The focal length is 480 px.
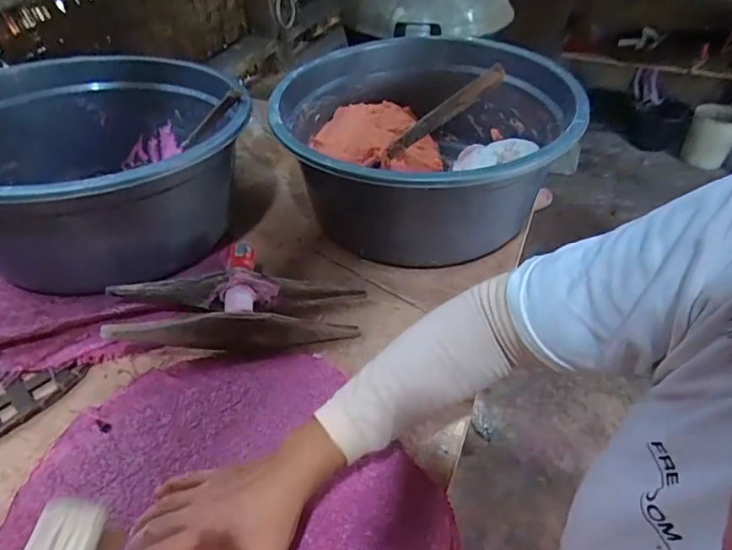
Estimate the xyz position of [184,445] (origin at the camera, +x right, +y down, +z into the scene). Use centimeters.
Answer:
(-17.5, 16.4, 46.0)

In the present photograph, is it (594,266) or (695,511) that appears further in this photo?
(594,266)

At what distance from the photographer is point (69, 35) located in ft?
2.949

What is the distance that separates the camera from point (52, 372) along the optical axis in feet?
1.706

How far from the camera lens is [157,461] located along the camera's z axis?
44.8 centimetres

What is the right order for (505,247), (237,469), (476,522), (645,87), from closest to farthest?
(237,469) < (505,247) < (476,522) < (645,87)

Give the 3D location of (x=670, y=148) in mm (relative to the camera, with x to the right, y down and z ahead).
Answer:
(1567, -653, 2455)

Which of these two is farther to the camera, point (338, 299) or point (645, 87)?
point (645, 87)

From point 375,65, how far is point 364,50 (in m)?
0.030

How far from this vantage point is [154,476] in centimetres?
43.8

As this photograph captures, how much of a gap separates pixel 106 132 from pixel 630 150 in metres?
2.456

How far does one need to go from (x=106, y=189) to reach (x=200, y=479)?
0.294m

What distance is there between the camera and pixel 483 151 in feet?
2.308

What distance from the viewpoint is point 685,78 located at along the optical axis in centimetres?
220.0

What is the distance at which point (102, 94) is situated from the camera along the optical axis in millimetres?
742

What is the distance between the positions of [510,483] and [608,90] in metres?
1.886

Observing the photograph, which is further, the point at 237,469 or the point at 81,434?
the point at 81,434

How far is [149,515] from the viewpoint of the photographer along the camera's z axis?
0.378m

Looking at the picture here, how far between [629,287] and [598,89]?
236.0 cm

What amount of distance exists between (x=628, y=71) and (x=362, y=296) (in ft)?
7.226

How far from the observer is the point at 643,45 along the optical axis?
207.2 cm

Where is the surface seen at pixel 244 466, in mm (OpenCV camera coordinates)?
(-98, 155, 386)

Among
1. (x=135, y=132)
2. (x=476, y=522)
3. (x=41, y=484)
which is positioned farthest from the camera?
(x=476, y=522)
